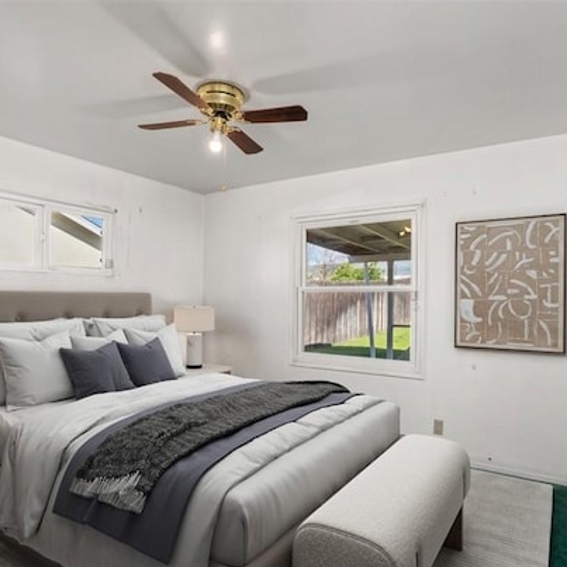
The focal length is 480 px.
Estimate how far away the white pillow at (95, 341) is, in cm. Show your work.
Edge pixels: (71, 344), (126, 336)
True size ≈ 37.1 cm
Size in the image = √((126 − 71)² + (344 − 336)²) = 56 px
Depth = focal length × true size ÷ size in the image = 480 × 37.1 ÷ 56 = 318.0 cm
